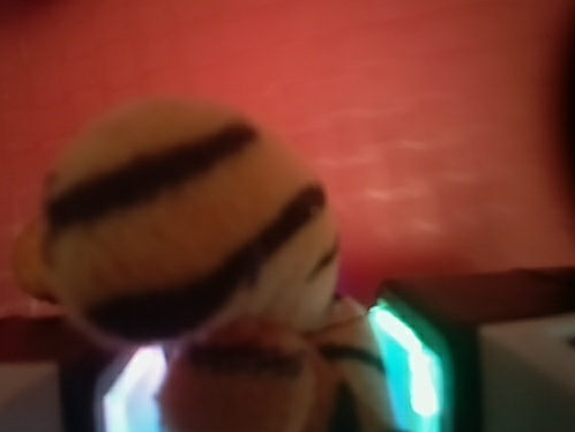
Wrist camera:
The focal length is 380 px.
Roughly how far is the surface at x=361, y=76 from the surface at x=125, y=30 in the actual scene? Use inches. 1.9 in.
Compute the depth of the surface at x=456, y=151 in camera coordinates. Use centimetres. 7.6 cm.
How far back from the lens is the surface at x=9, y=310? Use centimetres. 7.4 cm.
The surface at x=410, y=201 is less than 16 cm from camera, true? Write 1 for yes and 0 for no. 1
